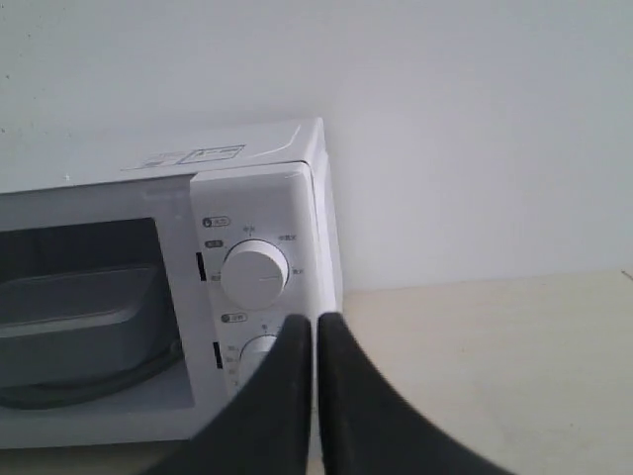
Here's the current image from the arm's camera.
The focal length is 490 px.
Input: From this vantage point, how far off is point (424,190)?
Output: ~25.9 inches
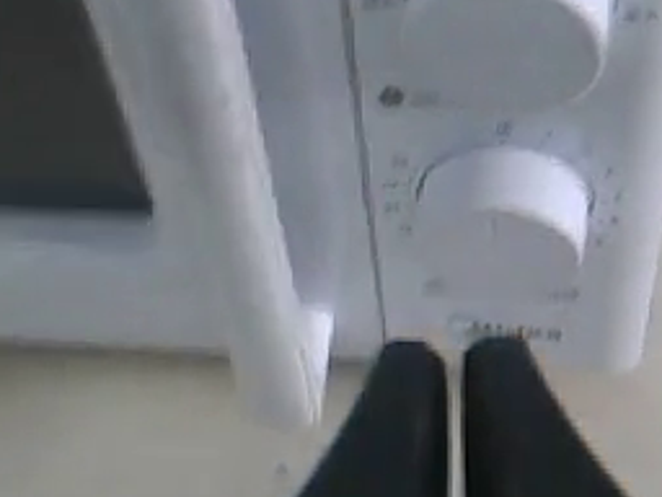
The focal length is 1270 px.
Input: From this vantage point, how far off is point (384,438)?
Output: ~3.9 inches
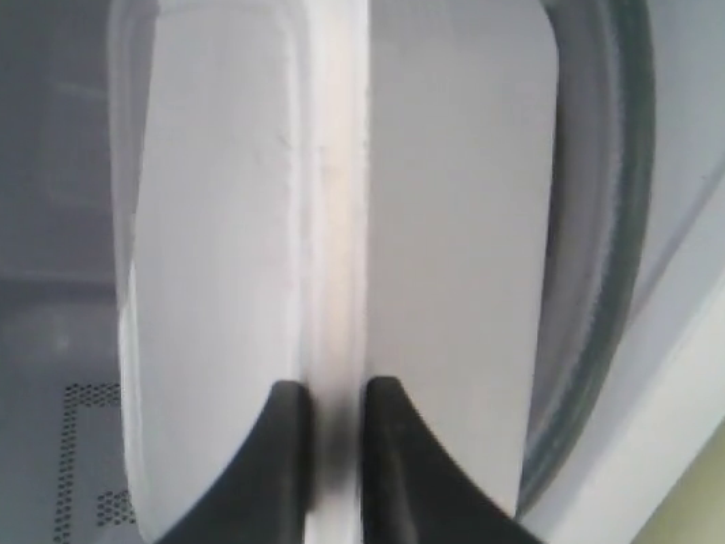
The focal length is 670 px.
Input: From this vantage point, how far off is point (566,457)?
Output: ~6.5 inches
